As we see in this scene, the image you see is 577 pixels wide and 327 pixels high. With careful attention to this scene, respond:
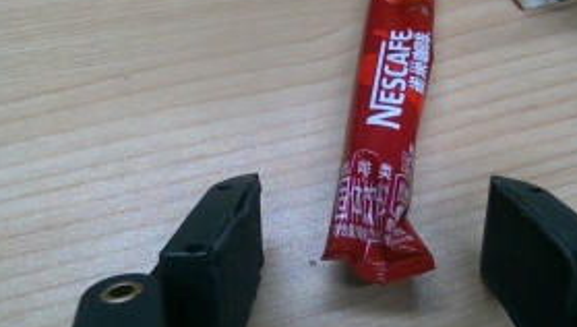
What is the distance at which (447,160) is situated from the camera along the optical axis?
123 millimetres

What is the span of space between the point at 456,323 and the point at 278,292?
0.139 feet

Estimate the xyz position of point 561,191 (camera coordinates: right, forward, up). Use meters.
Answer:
(0.075, 0.116, -0.008)

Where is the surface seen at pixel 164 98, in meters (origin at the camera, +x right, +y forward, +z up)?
(-0.037, 0.142, 0.020)

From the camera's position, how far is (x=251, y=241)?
0.287 feet

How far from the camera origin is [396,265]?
100mm

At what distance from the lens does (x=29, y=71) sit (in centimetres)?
15.1

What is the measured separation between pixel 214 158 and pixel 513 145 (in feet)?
0.282

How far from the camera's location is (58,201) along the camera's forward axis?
4.90 inches

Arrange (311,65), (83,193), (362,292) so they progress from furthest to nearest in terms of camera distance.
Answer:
(311,65) → (83,193) → (362,292)

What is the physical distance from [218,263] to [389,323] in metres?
0.051

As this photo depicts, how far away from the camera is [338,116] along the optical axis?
134 mm

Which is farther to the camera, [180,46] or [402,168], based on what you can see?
[180,46]

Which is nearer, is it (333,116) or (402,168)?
(402,168)

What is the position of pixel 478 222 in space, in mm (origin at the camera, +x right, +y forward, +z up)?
(50, 113, -15)

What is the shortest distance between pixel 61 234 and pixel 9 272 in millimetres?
14

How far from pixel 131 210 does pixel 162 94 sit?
39 mm

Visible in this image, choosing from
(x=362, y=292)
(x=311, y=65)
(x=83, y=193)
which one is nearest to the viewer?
(x=362, y=292)

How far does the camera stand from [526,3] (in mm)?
152

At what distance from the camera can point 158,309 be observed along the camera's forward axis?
62 mm

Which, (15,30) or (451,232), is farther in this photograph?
(15,30)

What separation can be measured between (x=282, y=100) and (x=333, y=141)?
2.2 cm

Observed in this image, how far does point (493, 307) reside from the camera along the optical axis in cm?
10.1
